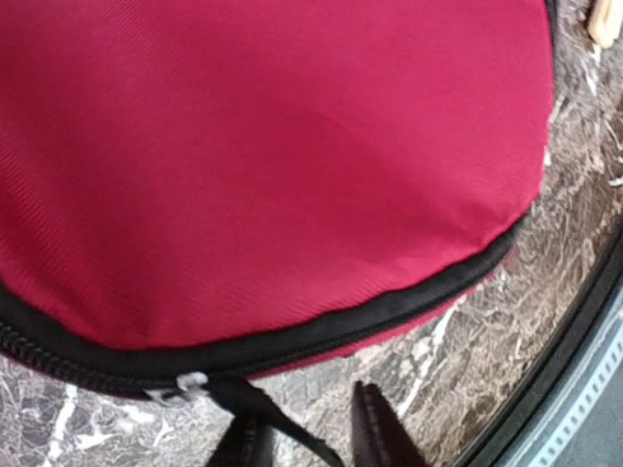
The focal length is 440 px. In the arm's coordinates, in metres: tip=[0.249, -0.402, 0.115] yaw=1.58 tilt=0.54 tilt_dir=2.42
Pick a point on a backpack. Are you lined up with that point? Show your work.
Backpack: at (229, 110)
Spot straight below the gripper: (230, 292)
Gap right in the image ≈ -0.006 m
Gap up in the image ≈ 0.073 m
Image right, in the arm's axes = (cos(yaw), sin(yaw)) = (cos(1.58), sin(1.58)) = (-0.009, 1.000)
Image up, in the arm's axes = (-sin(yaw), cos(yaw)) = (-1.000, -0.009)
Move = gap right · image right + gap up · image up = -0.006 · (-0.009, 1.000) + 0.073 · (-1.000, -0.009) = (-0.073, -0.007) m
Target = tip + move = (0.249, -0.402) + (-0.073, -0.007) = (0.176, -0.409) m
Length of the move = √((-0.073)² + (-0.007)²) = 0.073 m
Lined up (within 0.02 m)? 0.073 ≥ 0.02, so no
